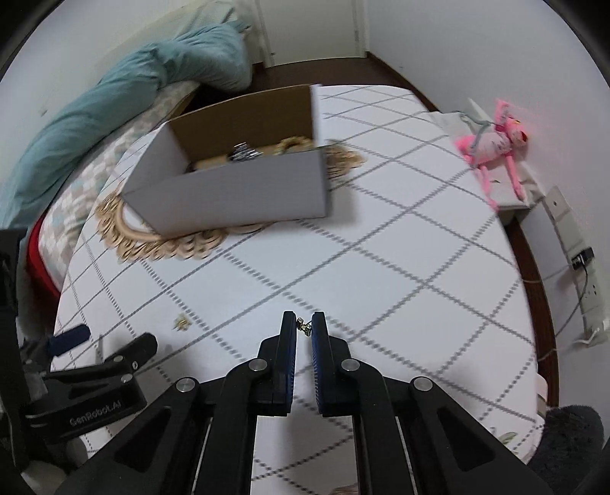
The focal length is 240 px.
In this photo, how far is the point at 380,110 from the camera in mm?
271

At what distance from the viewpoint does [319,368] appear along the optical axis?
7.4 cm

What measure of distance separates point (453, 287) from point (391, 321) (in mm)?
58

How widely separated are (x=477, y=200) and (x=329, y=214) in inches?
6.02

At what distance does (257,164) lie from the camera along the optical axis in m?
0.14

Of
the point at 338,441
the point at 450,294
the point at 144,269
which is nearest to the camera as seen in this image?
the point at 338,441

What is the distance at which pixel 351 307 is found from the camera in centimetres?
15.9

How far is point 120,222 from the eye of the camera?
24.5 centimetres

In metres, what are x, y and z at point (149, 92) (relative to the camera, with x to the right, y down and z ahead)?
(-0.425, -0.461, 0.419)

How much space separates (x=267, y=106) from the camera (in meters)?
0.21

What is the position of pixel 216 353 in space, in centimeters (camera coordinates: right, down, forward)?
(-6.4, 7.0, 15.6)

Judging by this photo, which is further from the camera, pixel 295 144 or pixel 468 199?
pixel 295 144

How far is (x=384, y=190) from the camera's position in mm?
202

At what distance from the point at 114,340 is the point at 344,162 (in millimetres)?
300

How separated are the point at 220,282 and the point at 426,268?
0.534ft

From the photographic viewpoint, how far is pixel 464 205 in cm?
18.3

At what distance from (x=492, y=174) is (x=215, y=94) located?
159.3 cm

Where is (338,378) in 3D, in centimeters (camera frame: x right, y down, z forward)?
(1.2, 3.9, 7.0)

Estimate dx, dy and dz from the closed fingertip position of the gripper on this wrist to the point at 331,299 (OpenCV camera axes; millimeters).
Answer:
(19, -8, 35)

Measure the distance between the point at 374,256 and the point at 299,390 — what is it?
112 mm

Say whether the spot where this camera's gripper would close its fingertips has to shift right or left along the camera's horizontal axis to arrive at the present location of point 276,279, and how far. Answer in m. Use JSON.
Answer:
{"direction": "left", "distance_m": 0.021}

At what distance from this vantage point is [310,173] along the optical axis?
15.2 cm

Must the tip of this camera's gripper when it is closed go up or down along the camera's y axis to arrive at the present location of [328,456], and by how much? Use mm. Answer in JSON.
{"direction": "down", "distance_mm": 93}

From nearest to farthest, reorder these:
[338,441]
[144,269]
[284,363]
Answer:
[284,363]
[338,441]
[144,269]

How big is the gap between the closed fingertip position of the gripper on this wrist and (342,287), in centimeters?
4.9

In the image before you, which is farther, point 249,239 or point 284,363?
point 249,239

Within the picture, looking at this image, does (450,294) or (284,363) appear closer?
(284,363)
